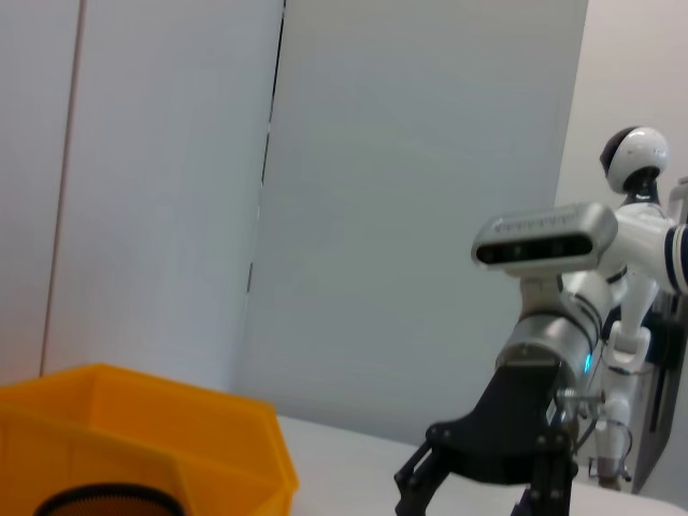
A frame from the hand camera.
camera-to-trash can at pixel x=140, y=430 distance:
23.0 in.
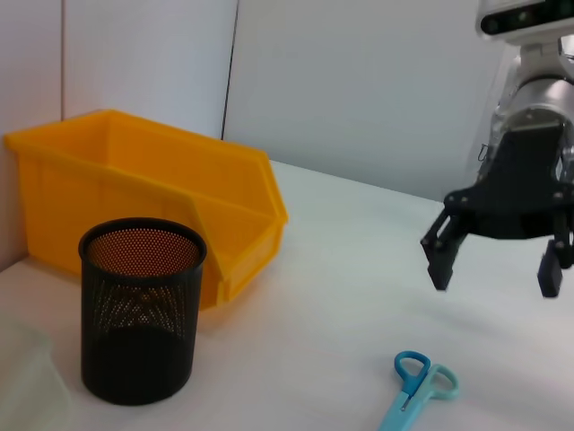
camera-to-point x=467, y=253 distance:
26.5 in.
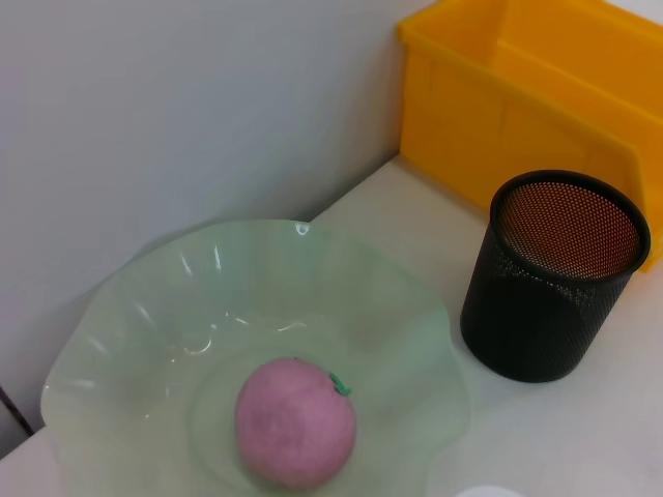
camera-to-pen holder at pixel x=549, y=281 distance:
12.5 in.
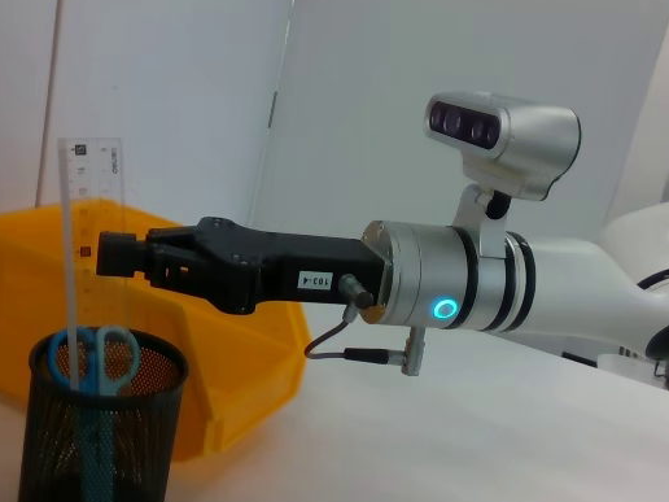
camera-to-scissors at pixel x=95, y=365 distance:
16.4 in.
